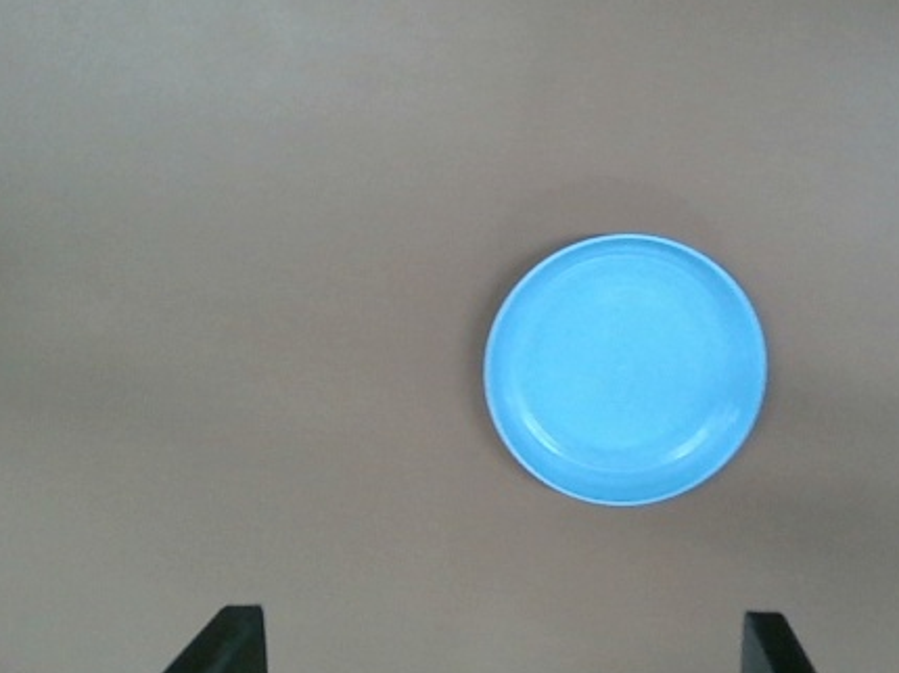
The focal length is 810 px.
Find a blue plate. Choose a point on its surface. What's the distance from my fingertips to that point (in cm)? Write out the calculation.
Where the fingertips would meet: at (512, 628), depth ≈ 16.4 cm
Blue plate: at (628, 341), depth ≈ 58.3 cm
Ahead = object depth − fingertip depth = 58.3 − 16.4 = 41.9 cm
Right of the fingertips ≈ 5.6 cm
Down from the fingertips ≈ -5.4 cm
Total distance = √(ahead² + right² + down²) = √(41.9² + 5.6² + (-5.4)²) = 42.6 cm
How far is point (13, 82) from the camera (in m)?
0.55
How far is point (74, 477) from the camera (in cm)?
60.2
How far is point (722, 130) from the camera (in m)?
0.56
